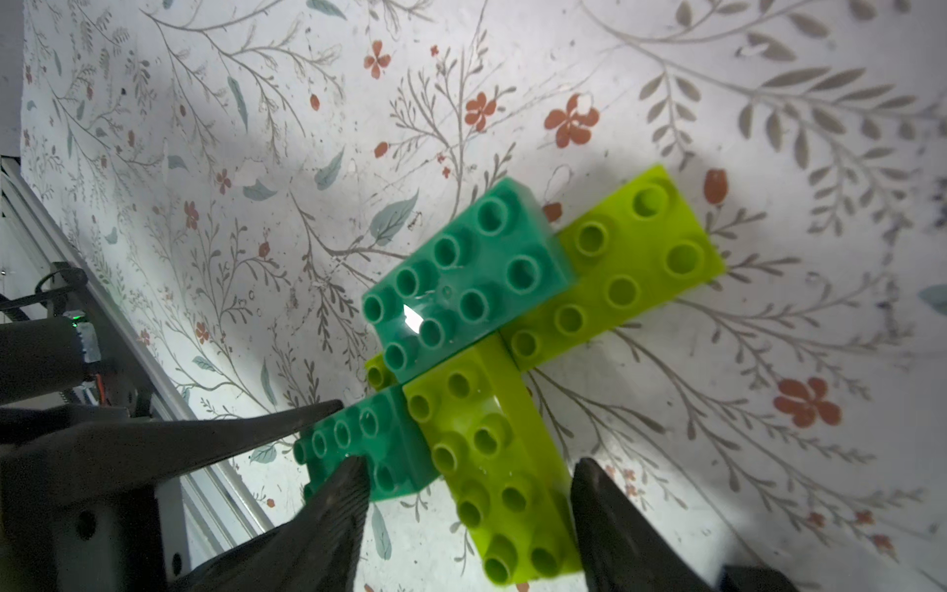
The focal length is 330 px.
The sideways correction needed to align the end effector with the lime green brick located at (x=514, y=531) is 1.2 centimetres to the right.
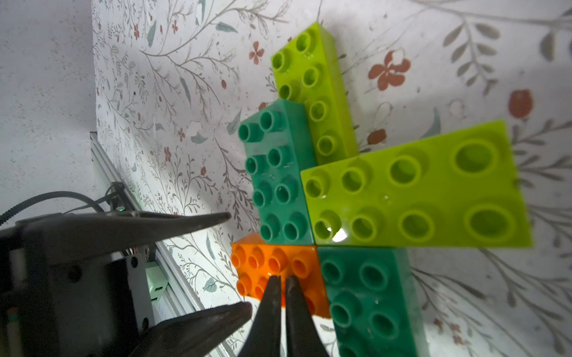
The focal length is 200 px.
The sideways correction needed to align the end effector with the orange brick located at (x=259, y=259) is 1.4 centimetres to the left.
